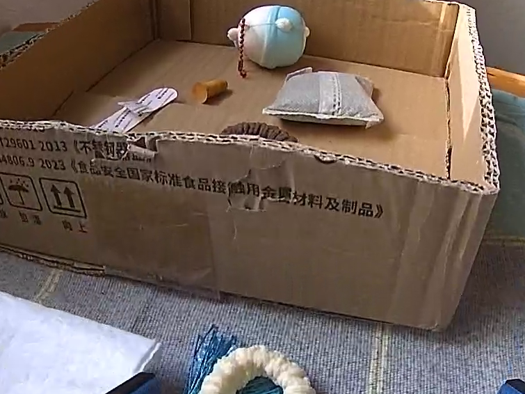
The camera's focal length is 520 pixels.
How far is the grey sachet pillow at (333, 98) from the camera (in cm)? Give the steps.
Real size ≈ 5.5 cm
Edge pixels: (279, 92), (375, 103)
Size in the image = √((375 − 279)² + (103 − 92)²) = 97 px
Distance from the camera = focal length × real size / size in the image = 520 × 5.5 / 97 = 29.5 cm
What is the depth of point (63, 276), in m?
0.219
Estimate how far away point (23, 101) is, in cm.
24.9
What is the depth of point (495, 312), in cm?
22.7
